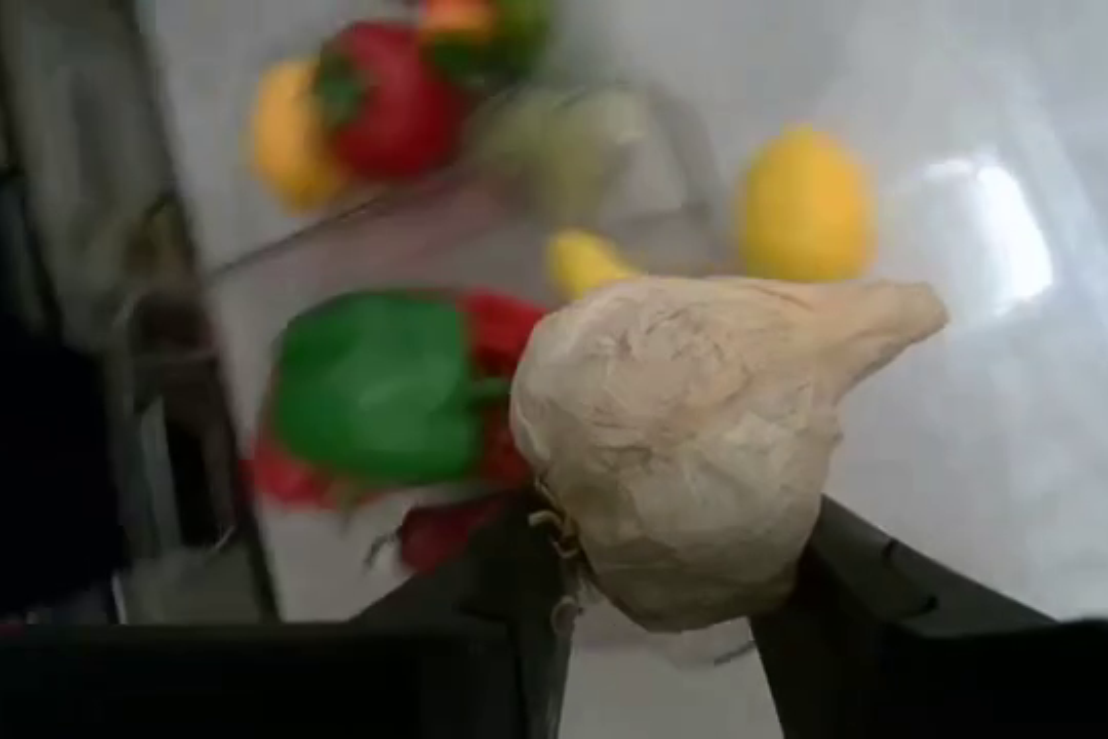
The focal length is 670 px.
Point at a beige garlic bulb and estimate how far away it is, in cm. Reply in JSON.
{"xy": [686, 444], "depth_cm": 7.5}
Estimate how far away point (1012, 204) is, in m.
0.25
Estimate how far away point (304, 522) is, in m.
0.38
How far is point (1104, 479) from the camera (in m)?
0.24
